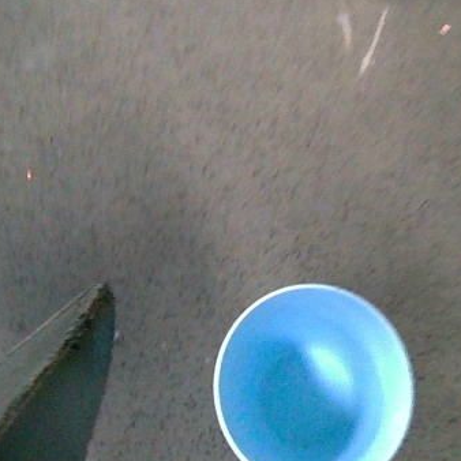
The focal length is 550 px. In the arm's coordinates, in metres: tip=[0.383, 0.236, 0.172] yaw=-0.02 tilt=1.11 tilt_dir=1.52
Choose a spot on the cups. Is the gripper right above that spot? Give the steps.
Cups: pixel (314, 388)
Going straight down, the gripper lands at: (260, 447)
Error right in the image ≈ 0.027 m
Error up in the image ≈ 0.028 m
Image right, in the arm's axes = (cos(yaw), sin(yaw)) = (cos(-0.02), sin(-0.02)) = (1.000, -0.020)
Image up, in the arm's axes = (-sin(yaw), cos(yaw)) = (0.020, 1.000)
Move = error right × image right + error up × image up = 0.027 × (1.000, -0.020) + 0.028 × (0.020, 1.000) = (0.028, 0.027) m
New position = tip + move = (0.383, 0.236) + (0.028, 0.027) = (0.411, 0.263) m
Length of the move = √(0.028² + 0.027²) = 0.039 m
Lined up (within 0.02 m)? 0.039 ≥ 0.02, so no
